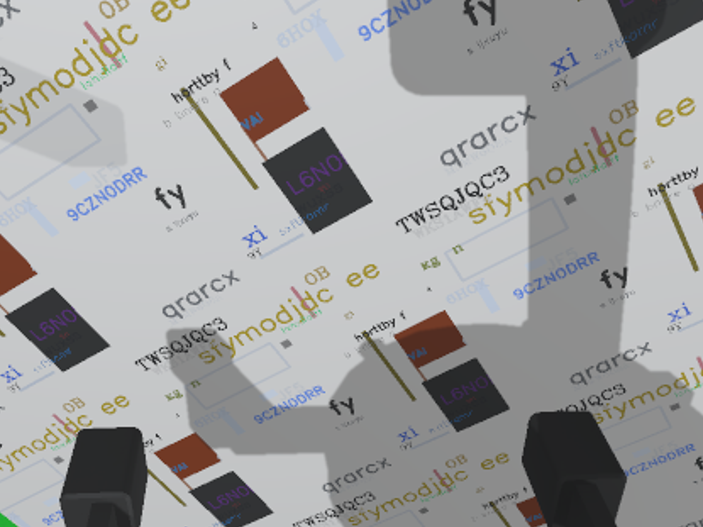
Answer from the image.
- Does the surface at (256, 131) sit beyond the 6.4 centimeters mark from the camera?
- Yes
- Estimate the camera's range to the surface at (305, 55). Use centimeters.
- 13.5 centimeters
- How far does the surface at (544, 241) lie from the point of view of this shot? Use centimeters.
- 16.1 centimeters
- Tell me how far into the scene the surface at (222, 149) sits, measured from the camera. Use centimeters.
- 14.3 centimeters
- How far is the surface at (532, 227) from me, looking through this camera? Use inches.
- 6.2 inches
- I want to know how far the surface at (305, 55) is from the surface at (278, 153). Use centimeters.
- 1.9 centimeters
